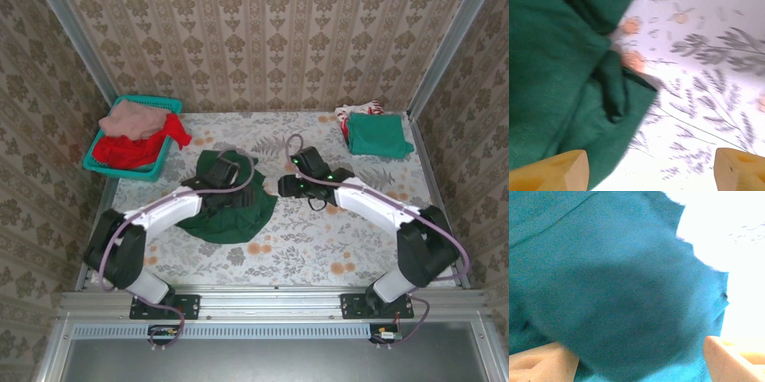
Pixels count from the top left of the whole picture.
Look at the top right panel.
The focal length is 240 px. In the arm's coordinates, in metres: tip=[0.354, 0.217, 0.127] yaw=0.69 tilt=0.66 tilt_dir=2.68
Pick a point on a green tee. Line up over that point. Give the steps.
Green tee: pixel (519, 45)
Where the gripper would land: (690, 131)
Gap right in the picture ≈ -0.127 m
Gap up in the picture ≈ 0.072 m
Picture right, in the arm's axes = (cos(yaw), sin(yaw)) = (cos(0.69), sin(0.69)) = (0.771, 0.637)
Picture up, in the arm's axes = (-sin(yaw), cos(yaw)) = (-0.637, 0.771)
Move = gap right * picture right + gap up * picture up = -0.127 * (0.771, 0.637) + 0.072 * (-0.637, 0.771) = (-0.144, -0.025) m
Goal = tip + move = (0.354, 0.217) + (-0.144, -0.025) = (0.210, 0.192) m
Distance to move = sqrt((-0.144)^2 + (-0.025)^2) = 0.146 m
Lined up to begin with (within 0.02 m)? 0.146 >= 0.02, so no
